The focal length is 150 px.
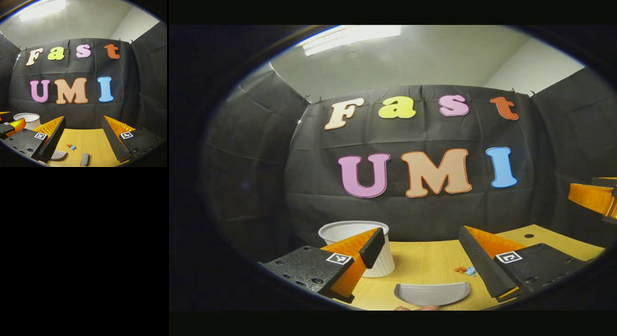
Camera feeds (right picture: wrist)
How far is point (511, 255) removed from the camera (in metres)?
0.04

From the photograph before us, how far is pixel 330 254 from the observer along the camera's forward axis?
0.223 ft

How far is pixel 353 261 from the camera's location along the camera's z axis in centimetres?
6.8

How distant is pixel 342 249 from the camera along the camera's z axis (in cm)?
8.2

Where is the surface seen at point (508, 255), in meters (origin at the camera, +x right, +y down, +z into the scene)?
(0.056, 0.053, 0.045)

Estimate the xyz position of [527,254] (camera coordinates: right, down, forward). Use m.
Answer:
(0.066, 0.053, 0.039)

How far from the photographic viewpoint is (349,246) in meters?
0.09

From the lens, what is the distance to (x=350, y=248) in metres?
0.08

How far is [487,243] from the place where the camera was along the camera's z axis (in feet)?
0.24

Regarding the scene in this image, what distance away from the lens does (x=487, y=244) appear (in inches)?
2.82

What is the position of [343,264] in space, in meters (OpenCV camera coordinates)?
(-0.029, 0.056, 0.059)

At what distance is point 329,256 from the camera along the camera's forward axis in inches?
2.57
